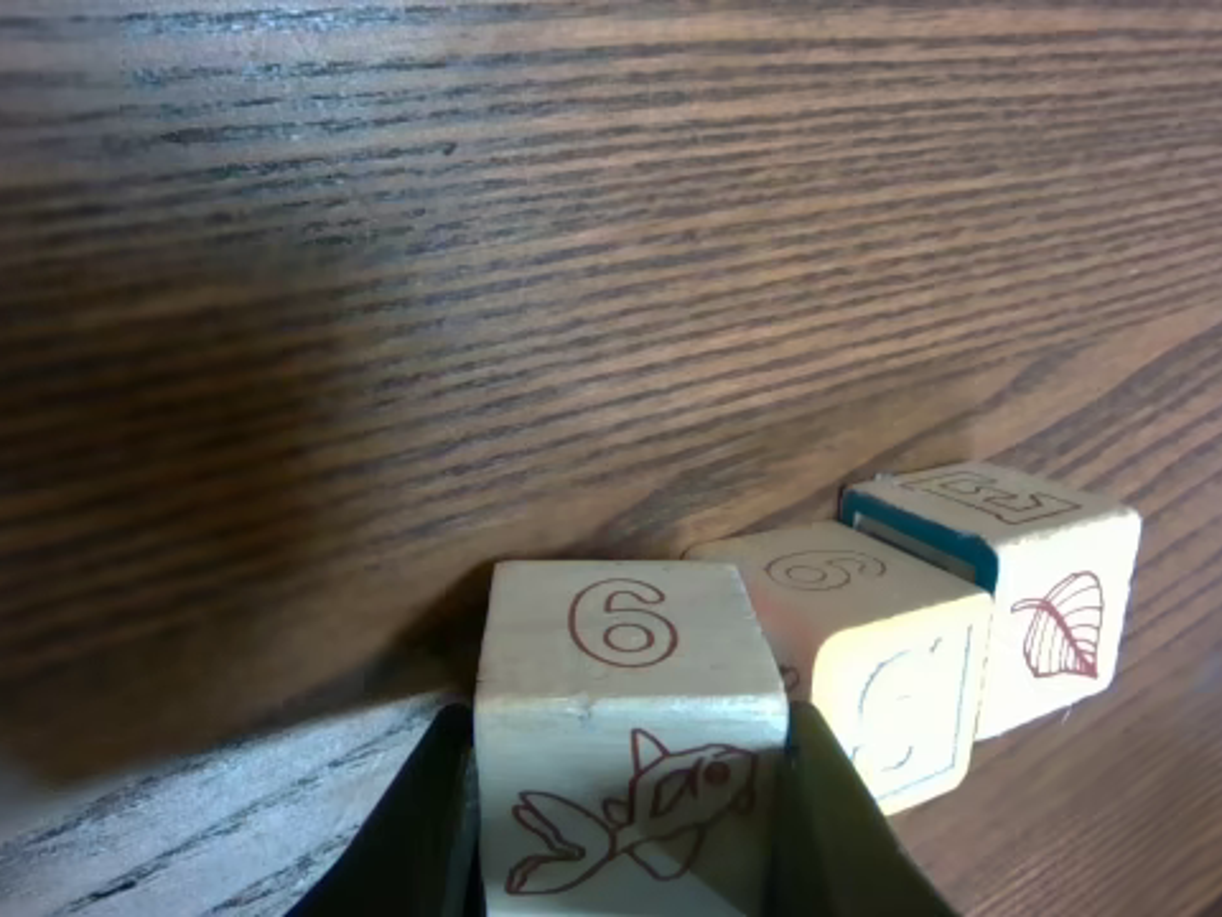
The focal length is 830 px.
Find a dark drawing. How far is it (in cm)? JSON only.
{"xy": [691, 785], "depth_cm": 8.2}
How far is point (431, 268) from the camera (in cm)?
9.3
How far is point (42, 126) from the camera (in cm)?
7.4
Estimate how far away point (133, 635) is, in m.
0.089
